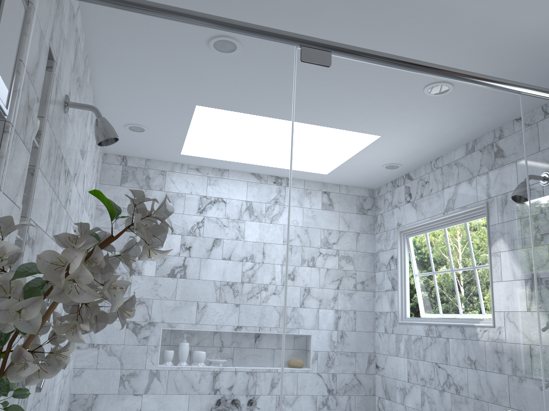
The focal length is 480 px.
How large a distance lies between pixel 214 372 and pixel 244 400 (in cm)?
43

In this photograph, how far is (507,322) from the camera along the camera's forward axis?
440 centimetres

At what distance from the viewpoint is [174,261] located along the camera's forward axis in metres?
5.78

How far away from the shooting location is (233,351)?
5.27m

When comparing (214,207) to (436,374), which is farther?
(214,207)

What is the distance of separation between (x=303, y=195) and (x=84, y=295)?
5792 mm

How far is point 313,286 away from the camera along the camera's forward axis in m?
5.71

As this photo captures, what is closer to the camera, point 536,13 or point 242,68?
point 536,13

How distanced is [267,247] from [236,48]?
8.04 feet

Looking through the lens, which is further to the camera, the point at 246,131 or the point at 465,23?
the point at 246,131

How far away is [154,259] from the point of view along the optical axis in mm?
5783

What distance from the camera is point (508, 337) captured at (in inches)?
170

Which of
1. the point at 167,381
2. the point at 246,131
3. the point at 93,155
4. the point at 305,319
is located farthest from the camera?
the point at 246,131

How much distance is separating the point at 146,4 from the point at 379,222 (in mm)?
5296

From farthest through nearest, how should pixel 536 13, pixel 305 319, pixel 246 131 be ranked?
pixel 246 131, pixel 305 319, pixel 536 13

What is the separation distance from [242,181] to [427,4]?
15.9ft

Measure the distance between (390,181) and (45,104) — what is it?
14.0ft

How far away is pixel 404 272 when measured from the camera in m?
5.59

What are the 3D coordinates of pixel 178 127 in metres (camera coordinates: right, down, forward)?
(-1.22, -1.00, 6.08)

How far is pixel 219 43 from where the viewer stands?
5.64 metres

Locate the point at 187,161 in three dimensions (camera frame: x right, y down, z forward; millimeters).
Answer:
(-1177, -594, 6465)

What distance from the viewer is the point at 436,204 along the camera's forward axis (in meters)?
5.69

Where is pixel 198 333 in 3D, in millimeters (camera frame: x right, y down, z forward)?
(-858, 1447, 5380)
